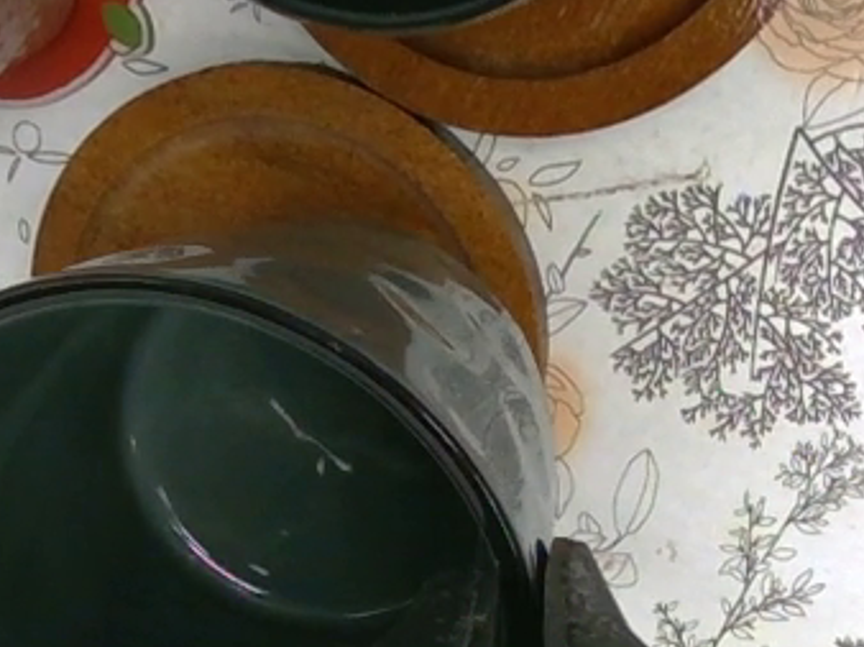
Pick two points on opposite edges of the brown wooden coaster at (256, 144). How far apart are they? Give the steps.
True size ≈ 9.2 cm
Opposite edges: (74, 151), (522, 232)
Apparent size = √((522 − 74)² + (232 − 151)²) = 455 px
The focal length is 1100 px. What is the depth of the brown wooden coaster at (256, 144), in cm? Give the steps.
Depth = focal length × true size ÷ apparent size = 1100 × 9.2 ÷ 455 = 22.2 cm
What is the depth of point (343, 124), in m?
0.21
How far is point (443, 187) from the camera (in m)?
0.21
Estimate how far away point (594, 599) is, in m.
0.12
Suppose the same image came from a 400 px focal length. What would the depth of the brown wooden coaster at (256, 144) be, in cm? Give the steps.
Depth = focal length × true size ÷ apparent size = 400 × 9.2 ÷ 455 = 8.1 cm
